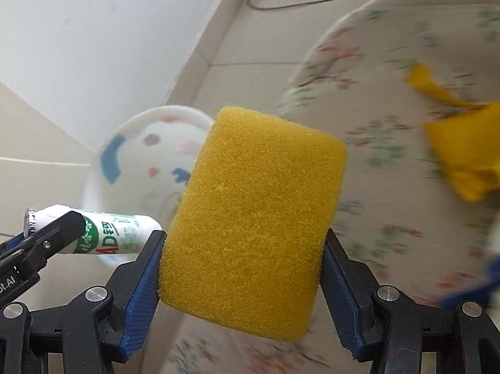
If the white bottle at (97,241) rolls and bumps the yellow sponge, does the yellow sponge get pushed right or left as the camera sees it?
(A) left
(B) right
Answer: (B) right
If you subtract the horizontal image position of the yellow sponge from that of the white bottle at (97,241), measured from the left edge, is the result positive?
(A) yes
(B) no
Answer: (B) no
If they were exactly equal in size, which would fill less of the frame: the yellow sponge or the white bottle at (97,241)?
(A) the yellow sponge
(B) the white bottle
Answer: (B) the white bottle
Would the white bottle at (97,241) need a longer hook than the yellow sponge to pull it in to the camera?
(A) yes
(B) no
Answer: (A) yes
